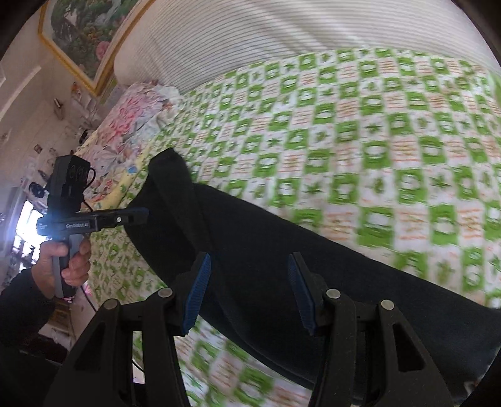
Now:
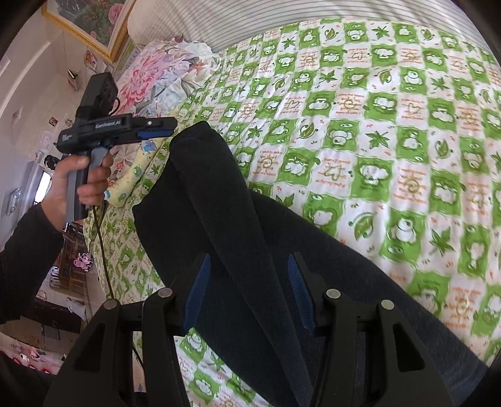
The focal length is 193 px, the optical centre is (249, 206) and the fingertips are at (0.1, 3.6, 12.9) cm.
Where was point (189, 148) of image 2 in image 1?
[161, 166]
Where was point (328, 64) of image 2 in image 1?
[252, 99]
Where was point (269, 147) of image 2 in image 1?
[210, 159]
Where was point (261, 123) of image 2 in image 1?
[207, 145]
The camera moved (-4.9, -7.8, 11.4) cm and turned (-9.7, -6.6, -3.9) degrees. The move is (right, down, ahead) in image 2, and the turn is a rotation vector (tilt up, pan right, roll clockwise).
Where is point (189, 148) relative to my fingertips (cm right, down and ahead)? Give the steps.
In image 1: (161, 166)
Lens distortion: too large to triangulate
Depth ≈ 25.1 cm
Right of the camera ≈ -8.3 cm
Down from the camera ≈ -8.0 cm
Offset = (right, down, depth) − fingertips = (-8.3, -8.0, 25.1) − (0.1, 3.6, 12.9) = (-8.4, -11.6, 12.2) cm
Would the fingertips close on that exact spot? no
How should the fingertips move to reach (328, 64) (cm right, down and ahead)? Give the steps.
In image 1: (252, 99)
Lens distortion: too large to triangulate
Depth ≈ 19.8 cm
Right of the camera ≈ 11.2 cm
Down from the camera ≈ -19.9 cm
Offset = (right, down, depth) − fingertips = (11.2, -19.9, 19.8) − (0.1, 3.6, 12.9) = (11.1, -23.5, 6.9) cm
Would the fingertips close on that exact spot? no
